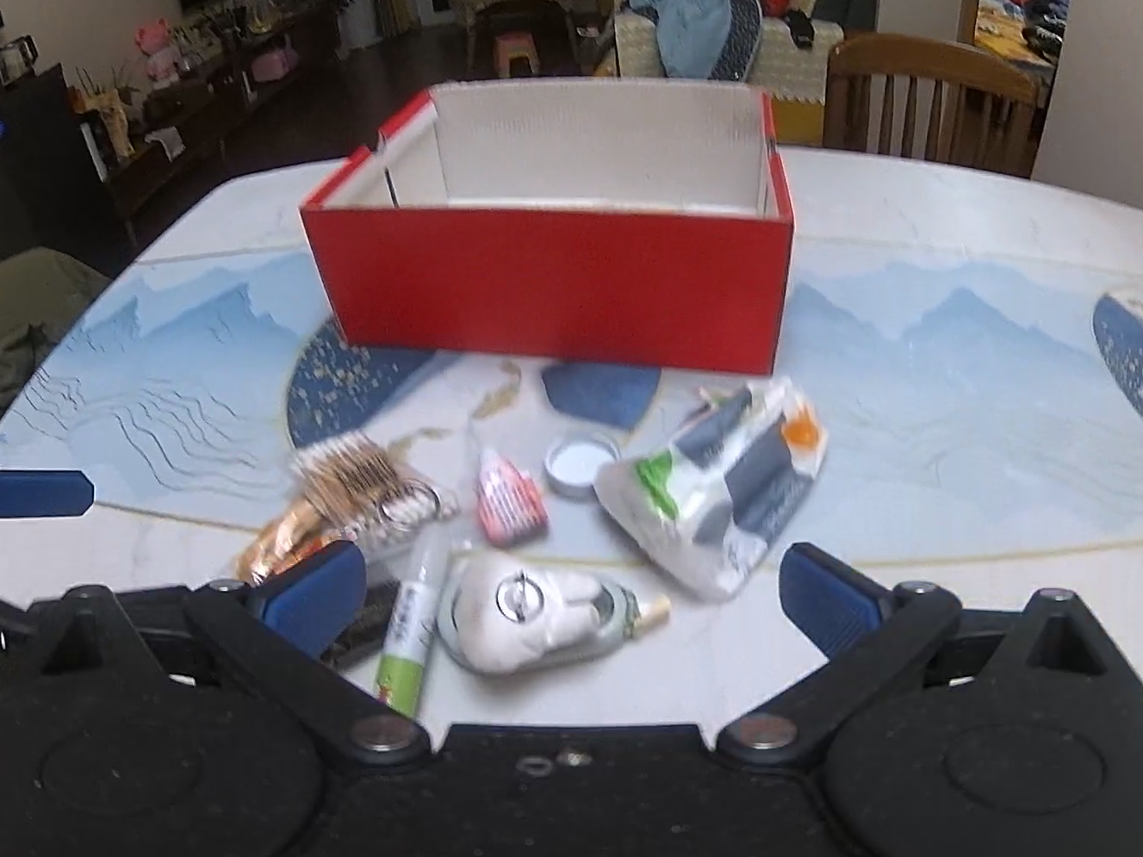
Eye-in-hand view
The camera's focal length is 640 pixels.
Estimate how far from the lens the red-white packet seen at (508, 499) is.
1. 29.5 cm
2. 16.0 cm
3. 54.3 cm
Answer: 1. 29.5 cm
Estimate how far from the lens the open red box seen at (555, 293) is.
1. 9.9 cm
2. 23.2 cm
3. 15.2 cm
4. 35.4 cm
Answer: 4. 35.4 cm
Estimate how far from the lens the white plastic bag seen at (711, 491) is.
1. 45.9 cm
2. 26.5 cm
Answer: 2. 26.5 cm
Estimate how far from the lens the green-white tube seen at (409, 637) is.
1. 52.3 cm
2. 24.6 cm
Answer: 2. 24.6 cm
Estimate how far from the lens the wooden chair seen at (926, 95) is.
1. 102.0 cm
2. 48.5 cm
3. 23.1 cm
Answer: 1. 102.0 cm
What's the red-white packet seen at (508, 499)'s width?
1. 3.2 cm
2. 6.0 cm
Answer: 1. 3.2 cm
